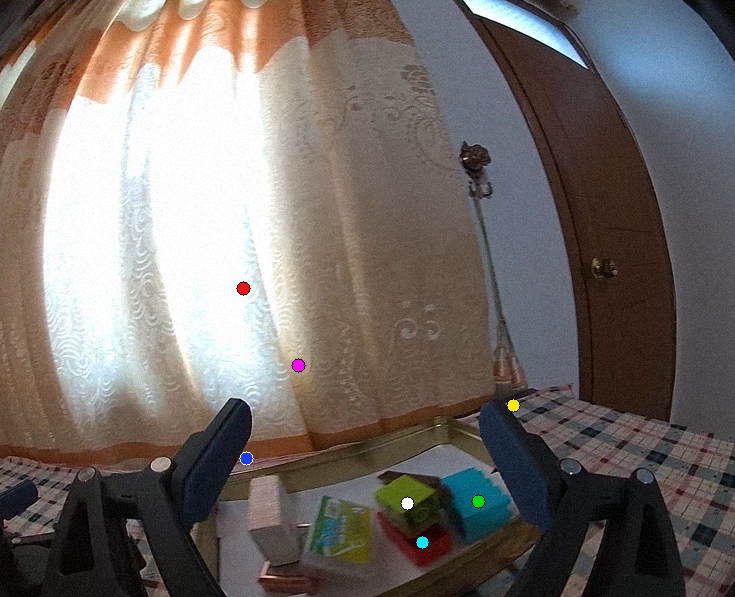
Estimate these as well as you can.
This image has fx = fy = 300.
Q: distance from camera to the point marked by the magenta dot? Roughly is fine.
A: 405 mm.
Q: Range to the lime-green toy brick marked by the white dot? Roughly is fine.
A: 174 mm.
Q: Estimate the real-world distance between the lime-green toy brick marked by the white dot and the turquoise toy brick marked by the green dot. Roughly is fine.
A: 58 mm.
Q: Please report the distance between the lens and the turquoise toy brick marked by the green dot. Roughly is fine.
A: 179 mm.
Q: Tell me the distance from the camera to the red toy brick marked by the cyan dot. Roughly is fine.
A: 157 mm.
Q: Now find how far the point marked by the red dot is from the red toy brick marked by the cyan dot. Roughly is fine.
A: 344 mm.
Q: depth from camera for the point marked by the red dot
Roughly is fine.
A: 367 mm.
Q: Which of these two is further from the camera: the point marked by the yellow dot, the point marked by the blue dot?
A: The point marked by the yellow dot.
